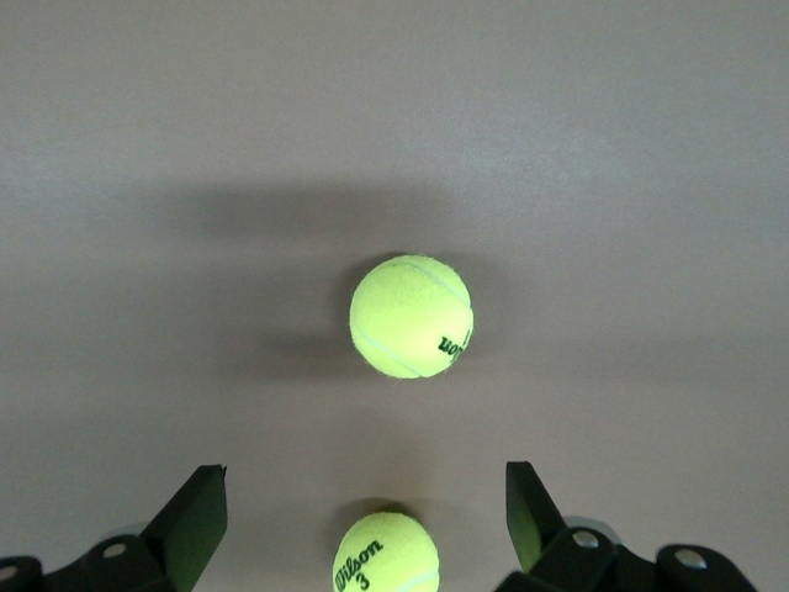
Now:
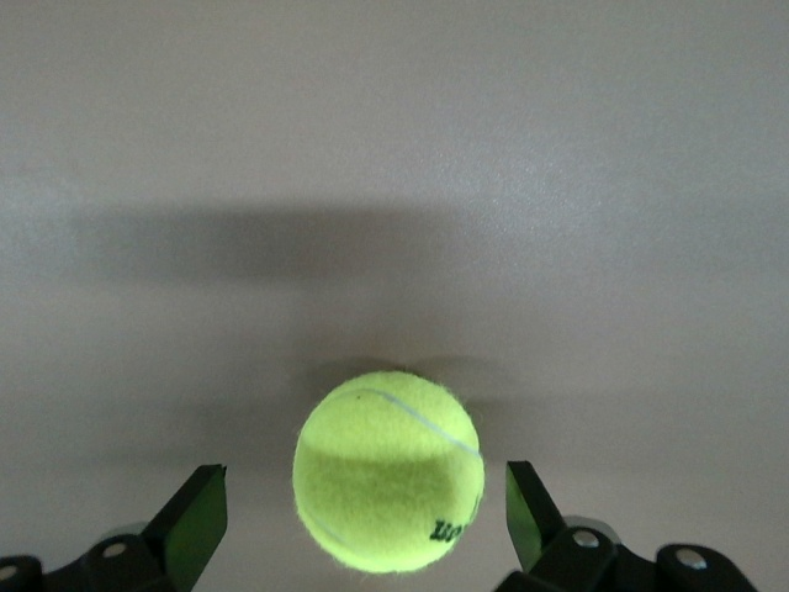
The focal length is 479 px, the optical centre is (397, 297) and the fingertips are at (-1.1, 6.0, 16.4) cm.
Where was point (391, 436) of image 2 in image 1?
[415, 284]
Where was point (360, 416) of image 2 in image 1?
[396, 275]
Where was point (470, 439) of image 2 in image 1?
[464, 296]
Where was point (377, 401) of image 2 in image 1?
[406, 267]
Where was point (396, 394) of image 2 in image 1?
[418, 264]
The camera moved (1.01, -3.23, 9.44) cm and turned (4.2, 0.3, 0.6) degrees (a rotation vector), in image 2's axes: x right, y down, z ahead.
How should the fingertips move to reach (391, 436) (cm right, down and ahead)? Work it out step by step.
In image 1: (415, 284)
Lens distortion: small
Without the rotation = (415, 284) rotated by (-4.2, -0.3, -0.6) degrees = (413, 319)
Parallax in y = 319 - 436 = -117 px
Pixels from centre = 319 - 297 = 22 px
Depth = (focal length * move down - pixels from centre * move ahead) / parallax = (479 * (-3.23) - 22 * 9.44) / (-117) = (-1547.17 - 207.68) / (-117) = -1754.85 / (-117) = 15.0 cm
Right of the camera = (x - centre x) * depth / focal length = (391 - 397) * 15.0 / 479 = -0.2 cm
Down from the camera = (y - centre y) * depth / focal length = (436 - 297) * 15.0 / 479 = 4.4 cm
Offset = (right, down, depth) - fingertips = (-0.2, 4.4, 15.0) - (-1.1, 6.0, 16.4) = (0.9, -1.6, -1.4) cm
Between the fingers? maybe
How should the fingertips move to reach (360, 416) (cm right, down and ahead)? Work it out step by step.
In image 1: (396, 275)
Lens distortion: small
Without the rotation = (396, 275) rotated by (-4.2, -0.3, -0.6) degrees = (393, 310)
Parallax in y = 310 - 416 = -106 px
Pixels from centre = 310 - 297 = 13 px
Depth = (focal length * move down - pixels from centre * move ahead) / parallax = (479 * (-3.23) - 13 * 9.44) / (-106) = (-1547.17 - 122.72) / (-106) = -1669.89 / (-106) = 15.8 cm
Right of the camera = (x - centre x) * depth / focal length = (360 - 397) * 15.8 / 479 = -1.2 cm
Down from the camera = (y - centre y) * depth / focal length = (416 - 297) * 15.8 / 479 = 3.9 cm
Offset = (right, down, depth) - fingertips = (-1.2, 3.9, 15.8) - (-1.1, 6.0, 16.4) = (-0.1, -2.1, -0.6) cm
Between the fingers? no
